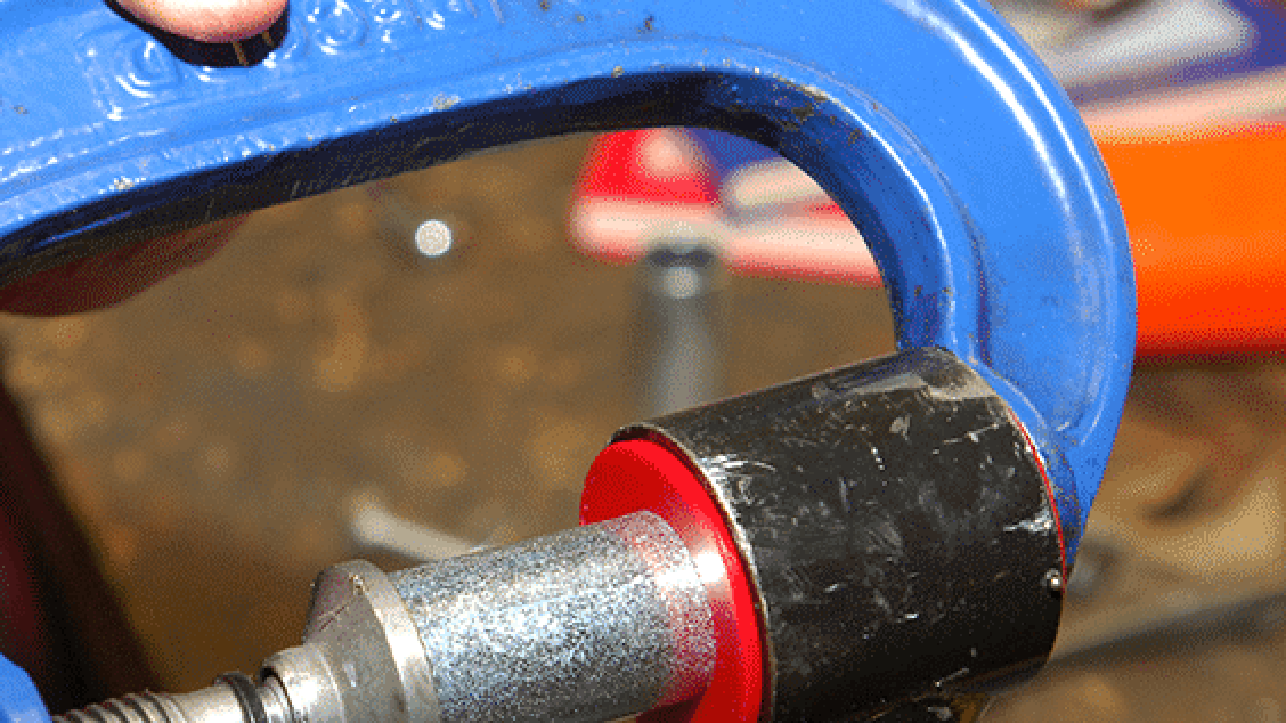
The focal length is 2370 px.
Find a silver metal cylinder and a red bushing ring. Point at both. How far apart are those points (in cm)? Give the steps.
Silver metal cylinder: pixel (559, 632), depth: about 25.7 cm
Red bushing ring: pixel (728, 598), depth: about 25.9 cm
Offset across the image: about 1.9 cm
Depth offset = 25.9 - 25.7 = 0.2 cm
Straight-line distance = sqrt(offset across the image^2 + depth offset^2) = sqrt(1.9^2 + 0.2^2) = 1.9 cm
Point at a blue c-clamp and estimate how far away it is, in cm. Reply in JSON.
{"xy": [190, 140], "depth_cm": 29.4}
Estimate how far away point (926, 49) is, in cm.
30.8
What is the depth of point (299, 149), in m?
0.295
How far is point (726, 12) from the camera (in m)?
0.308
